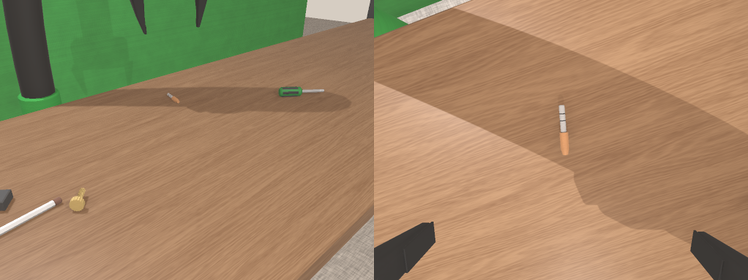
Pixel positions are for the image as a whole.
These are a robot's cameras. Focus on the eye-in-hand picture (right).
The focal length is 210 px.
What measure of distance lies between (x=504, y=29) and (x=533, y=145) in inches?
4.98

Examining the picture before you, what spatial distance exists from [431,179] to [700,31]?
1.119 ft

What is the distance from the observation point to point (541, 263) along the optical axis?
0.271 m

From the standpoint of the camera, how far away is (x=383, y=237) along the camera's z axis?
26.1 cm

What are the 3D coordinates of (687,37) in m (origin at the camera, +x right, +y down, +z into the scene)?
(0.135, -0.109, 0.227)

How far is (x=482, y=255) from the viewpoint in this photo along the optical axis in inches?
10.53

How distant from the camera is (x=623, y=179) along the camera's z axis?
0.831ft

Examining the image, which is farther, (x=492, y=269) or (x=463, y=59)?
(x=492, y=269)

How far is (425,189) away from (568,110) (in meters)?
0.192

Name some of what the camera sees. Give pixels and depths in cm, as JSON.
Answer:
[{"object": "plug", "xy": [563, 132], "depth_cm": 23.5}]

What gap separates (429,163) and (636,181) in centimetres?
24.3

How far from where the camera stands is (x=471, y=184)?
25.2 centimetres

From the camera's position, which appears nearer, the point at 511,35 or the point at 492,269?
the point at 511,35

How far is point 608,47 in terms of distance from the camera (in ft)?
0.747

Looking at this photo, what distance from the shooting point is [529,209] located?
0.258m

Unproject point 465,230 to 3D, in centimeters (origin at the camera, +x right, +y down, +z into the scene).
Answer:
(-11.7, 11.2, 26.2)

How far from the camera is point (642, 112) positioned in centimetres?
24.0

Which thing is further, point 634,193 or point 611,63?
point 634,193
